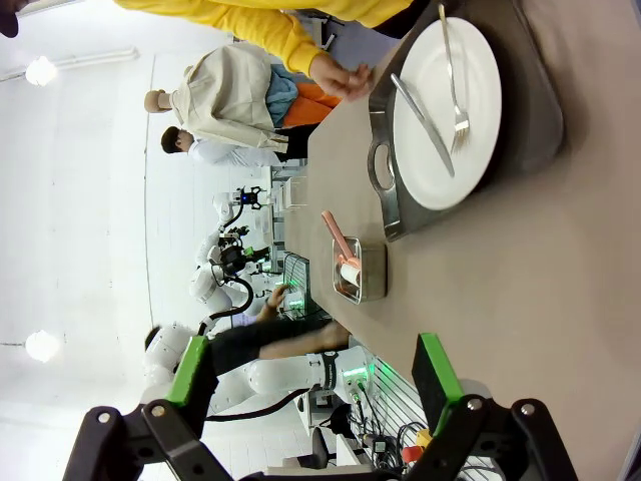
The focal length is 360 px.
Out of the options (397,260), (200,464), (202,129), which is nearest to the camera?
(200,464)

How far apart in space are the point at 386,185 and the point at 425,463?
0.62m

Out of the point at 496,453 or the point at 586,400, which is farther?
the point at 586,400

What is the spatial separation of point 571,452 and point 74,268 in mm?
4111

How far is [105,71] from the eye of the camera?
3.14 metres

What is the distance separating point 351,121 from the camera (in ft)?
2.77

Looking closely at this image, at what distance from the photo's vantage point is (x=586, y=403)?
9.42 inches

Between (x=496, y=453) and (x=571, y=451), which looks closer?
(x=496, y=453)

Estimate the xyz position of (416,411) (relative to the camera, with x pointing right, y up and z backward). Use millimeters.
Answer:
(243, -425, -843)

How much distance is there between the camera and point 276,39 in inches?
27.85

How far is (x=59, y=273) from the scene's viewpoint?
315.5 cm

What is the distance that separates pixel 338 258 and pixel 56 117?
154.48 inches

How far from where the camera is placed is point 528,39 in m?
0.29

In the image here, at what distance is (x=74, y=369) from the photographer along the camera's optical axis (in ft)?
10.57

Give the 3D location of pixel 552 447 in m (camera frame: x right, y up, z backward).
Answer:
(0.060, -0.052, -0.070)

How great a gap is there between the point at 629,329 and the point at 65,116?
14.428ft

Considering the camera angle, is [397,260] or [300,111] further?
[300,111]

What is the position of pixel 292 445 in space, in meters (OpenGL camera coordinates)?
(-0.289, -2.017, -3.278)

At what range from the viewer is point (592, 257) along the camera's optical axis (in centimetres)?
24.9

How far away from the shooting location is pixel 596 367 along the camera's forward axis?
235mm

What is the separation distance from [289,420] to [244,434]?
0.49 metres

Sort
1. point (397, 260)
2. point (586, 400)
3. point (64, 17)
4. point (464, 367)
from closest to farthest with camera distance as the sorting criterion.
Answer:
point (586, 400) → point (464, 367) → point (397, 260) → point (64, 17)

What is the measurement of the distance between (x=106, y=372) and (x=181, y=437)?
4.23 metres
